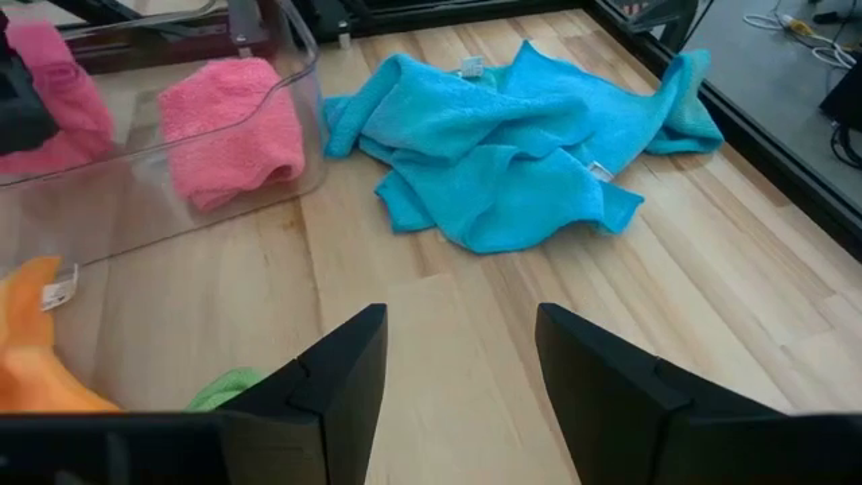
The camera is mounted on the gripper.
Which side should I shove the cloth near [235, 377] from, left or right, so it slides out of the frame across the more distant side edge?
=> left
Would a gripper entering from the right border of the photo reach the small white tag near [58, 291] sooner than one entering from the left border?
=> no
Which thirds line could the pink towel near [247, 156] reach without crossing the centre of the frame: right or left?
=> left
